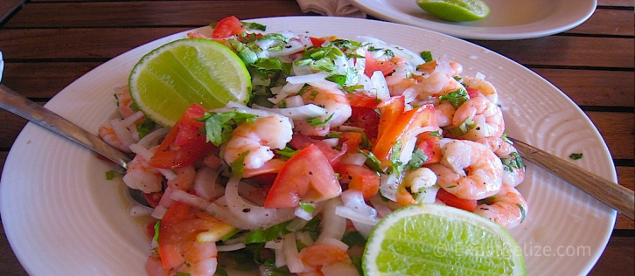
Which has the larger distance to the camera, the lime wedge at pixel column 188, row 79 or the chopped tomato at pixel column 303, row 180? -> lime wedge
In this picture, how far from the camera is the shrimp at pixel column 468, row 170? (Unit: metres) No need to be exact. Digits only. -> 0.23
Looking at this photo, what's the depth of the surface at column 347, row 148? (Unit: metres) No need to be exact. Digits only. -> 0.22
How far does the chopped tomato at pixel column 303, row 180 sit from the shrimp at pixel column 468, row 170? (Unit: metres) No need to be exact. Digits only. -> 0.07
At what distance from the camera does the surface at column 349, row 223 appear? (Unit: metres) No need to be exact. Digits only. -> 0.21
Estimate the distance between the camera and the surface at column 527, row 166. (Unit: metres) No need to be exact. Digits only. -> 0.25
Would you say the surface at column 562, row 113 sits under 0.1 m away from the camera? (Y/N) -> N
